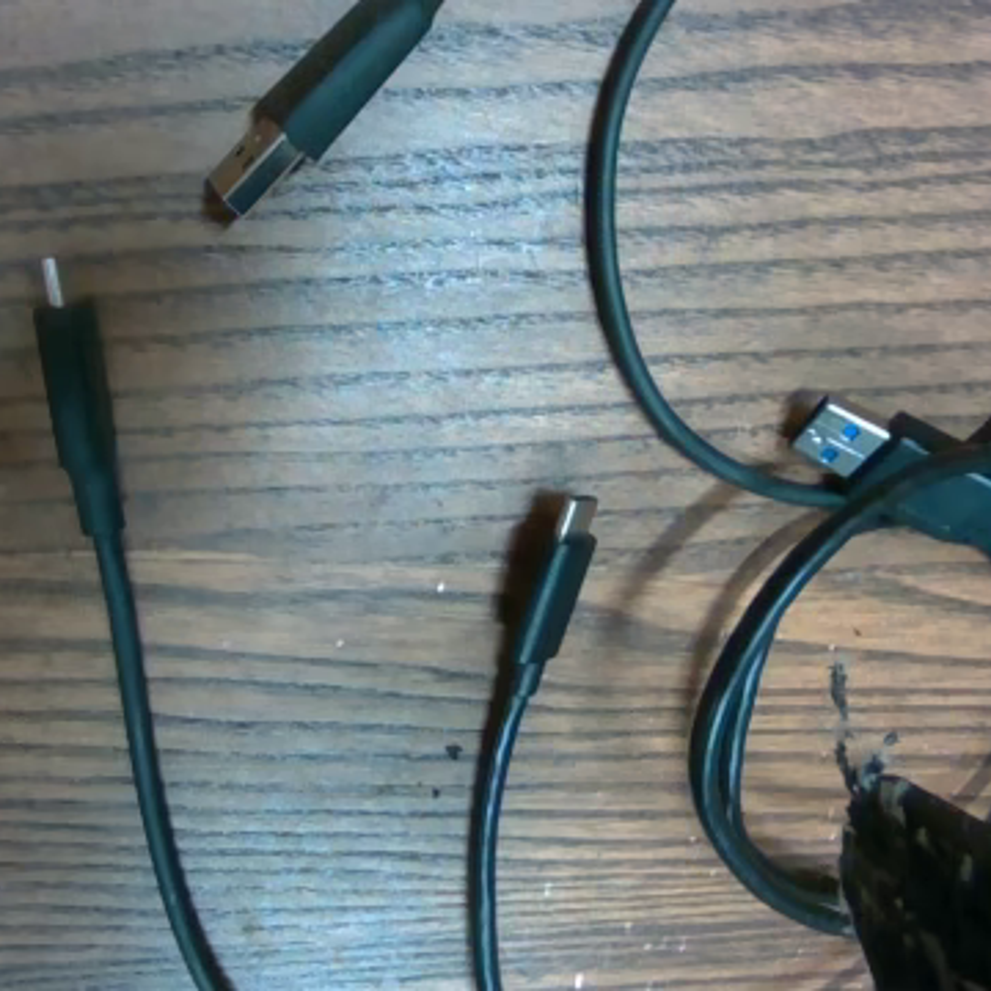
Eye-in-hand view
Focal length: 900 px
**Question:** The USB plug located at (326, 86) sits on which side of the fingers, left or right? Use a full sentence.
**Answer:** Aligning the TCP with the USB plug located at (326, 86) requires a shift to the left.

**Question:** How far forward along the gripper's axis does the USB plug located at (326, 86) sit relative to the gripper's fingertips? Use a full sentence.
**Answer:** The along-axis distance from the fingertips to the USB plug located at (326, 86) works out to 62 mm.

